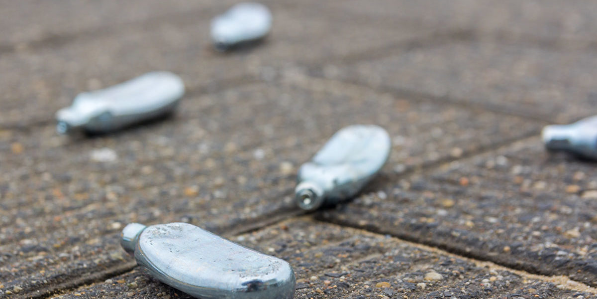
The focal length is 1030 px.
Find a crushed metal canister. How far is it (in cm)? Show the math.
Position in the image: (122, 104)
Edge pixels: (56, 125), (184, 84)
Apparent size = √((184 - 56)² + (125 - 84)²) = 134 px
Real size ≈ 5.8 cm
Depth = focal length × real size / apparent size = 1030 × 5.8 / 134 = 44.6 cm
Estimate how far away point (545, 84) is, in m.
0.493
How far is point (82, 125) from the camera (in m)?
0.432
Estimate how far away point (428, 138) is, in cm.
43.5
